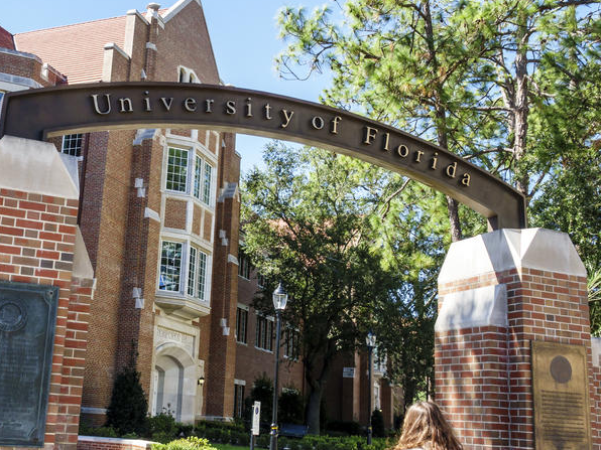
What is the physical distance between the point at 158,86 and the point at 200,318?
25291mm

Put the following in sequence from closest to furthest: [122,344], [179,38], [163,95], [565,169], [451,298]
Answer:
[163,95]
[451,298]
[565,169]
[122,344]
[179,38]

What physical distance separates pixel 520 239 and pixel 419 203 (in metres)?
7.94

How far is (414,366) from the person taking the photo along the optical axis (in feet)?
120

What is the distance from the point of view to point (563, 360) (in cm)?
685

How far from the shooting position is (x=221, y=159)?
109 ft

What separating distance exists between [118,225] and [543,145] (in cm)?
1723

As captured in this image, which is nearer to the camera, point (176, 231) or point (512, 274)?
point (512, 274)

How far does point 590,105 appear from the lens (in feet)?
43.3

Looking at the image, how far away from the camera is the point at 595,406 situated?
724 cm

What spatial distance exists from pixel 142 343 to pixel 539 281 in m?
20.7

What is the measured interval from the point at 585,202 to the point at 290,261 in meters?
20.9

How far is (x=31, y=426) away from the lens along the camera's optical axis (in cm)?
501

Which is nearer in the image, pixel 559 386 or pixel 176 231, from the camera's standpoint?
pixel 559 386

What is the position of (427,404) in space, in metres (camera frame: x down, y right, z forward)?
(0.97, 0.68, 3.97)

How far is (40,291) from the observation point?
5242 mm

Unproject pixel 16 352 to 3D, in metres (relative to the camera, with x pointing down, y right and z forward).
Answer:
(0.92, -2.04, 5.09)

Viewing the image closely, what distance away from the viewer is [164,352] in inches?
1097

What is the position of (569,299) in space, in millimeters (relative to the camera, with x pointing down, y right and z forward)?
(717, 2559, 7105)

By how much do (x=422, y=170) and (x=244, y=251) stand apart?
30.6m

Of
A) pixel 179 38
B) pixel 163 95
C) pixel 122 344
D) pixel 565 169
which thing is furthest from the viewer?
pixel 179 38

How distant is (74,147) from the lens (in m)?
26.2

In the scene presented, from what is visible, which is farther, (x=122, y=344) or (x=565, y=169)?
(x=122, y=344)
